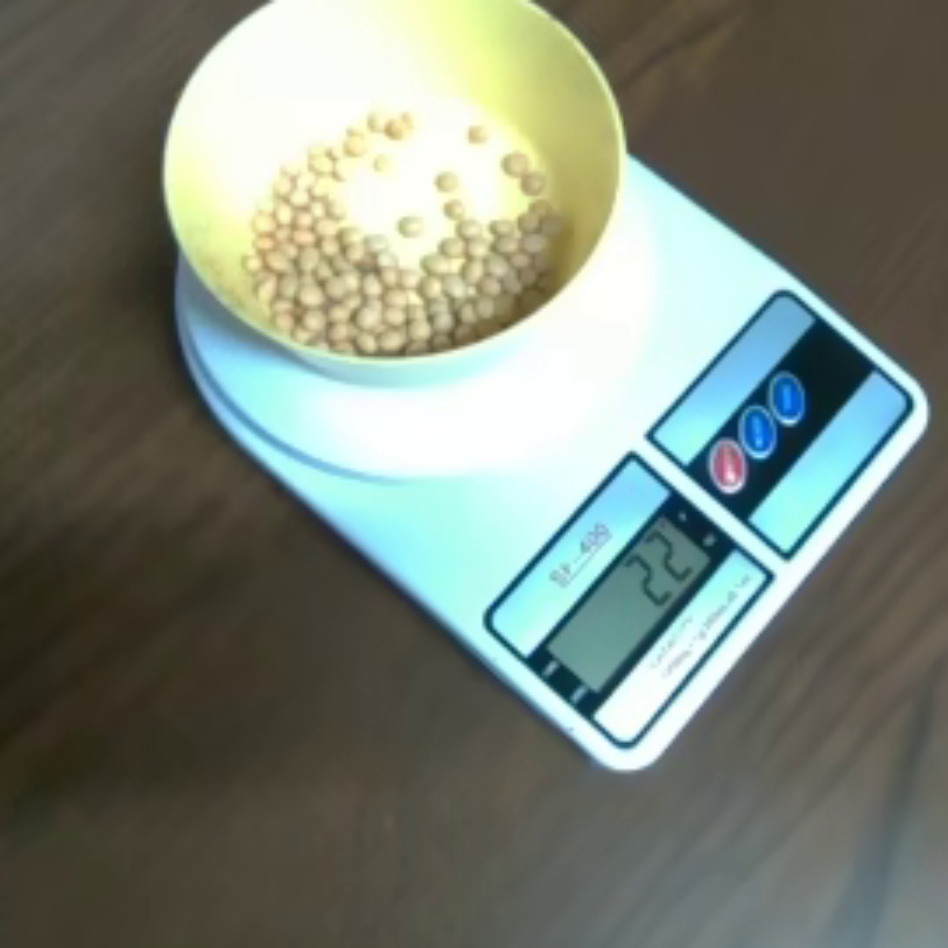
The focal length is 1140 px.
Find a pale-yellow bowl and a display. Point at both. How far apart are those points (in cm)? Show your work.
Pale-yellow bowl: at (383, 36), depth ≈ 32.5 cm
Display: at (631, 603), depth ≈ 32.3 cm
Difference in the image plane ≈ 17.7 cm
Depth difference = 32.5 - 32.3 = 0.2 cm
Distance = sqrt(difference in the image plane^2 + depth difference^2) = sqrt(17.7^2 + 0.2^2) = 17.7 cm
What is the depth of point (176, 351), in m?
0.366
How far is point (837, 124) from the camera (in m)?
0.399
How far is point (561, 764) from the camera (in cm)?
32.6
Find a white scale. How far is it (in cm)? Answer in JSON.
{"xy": [599, 498], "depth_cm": 32.9}
